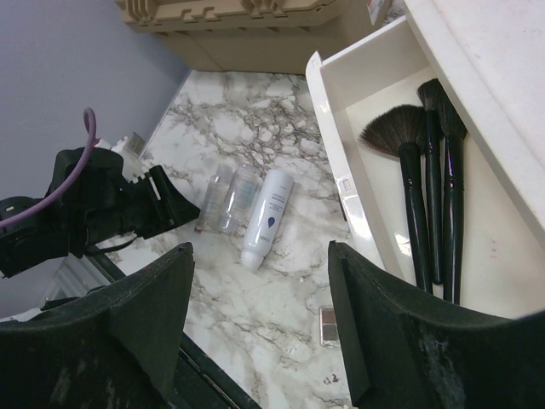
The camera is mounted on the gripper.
**the black-handled brush at (430, 89) less than 20 inches from the end effector fingertips
Answer yes or no.**
yes

**How far does the hand have to reach forward to get level with the white bottle at (267, 213)? No need to be exact.**
Something like 9 inches.

